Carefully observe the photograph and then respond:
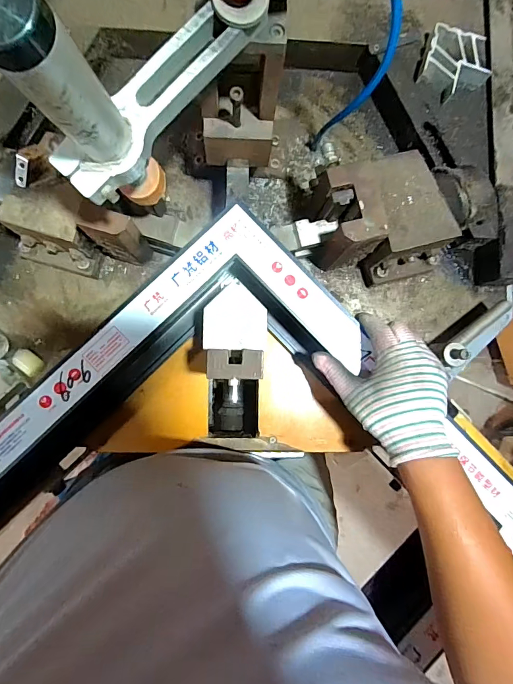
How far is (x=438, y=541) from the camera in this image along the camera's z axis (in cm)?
34.6

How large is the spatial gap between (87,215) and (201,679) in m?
0.362

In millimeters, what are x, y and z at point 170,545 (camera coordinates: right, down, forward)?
(-53, 125, 235)

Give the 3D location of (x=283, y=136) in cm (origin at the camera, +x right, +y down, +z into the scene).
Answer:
(3.7, -27.6, 51.3)

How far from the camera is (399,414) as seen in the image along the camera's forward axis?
1.238ft

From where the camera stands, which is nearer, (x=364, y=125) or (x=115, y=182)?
(x=115, y=182)

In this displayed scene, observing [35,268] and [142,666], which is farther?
[35,268]

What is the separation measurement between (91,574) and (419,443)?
0.967ft

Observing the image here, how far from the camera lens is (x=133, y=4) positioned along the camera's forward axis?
46.5 centimetres

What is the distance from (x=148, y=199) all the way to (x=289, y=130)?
26.7cm

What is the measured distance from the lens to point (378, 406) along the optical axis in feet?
1.271

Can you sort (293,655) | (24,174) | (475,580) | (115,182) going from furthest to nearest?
(24,174) > (475,580) > (115,182) > (293,655)

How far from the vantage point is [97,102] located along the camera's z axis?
0.223m

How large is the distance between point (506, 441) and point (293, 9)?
1.439 metres

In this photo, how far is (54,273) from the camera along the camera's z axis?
0.486 m

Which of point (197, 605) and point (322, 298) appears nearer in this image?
point (197, 605)

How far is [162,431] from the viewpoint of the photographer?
482mm

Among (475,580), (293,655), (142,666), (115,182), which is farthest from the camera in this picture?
(475,580)

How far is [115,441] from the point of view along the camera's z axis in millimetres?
481

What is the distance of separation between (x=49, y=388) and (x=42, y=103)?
0.288 meters

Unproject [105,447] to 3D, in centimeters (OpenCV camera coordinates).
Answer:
(-18.8, 13.2, 48.0)

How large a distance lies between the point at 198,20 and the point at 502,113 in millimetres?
407

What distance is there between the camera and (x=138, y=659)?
172 mm
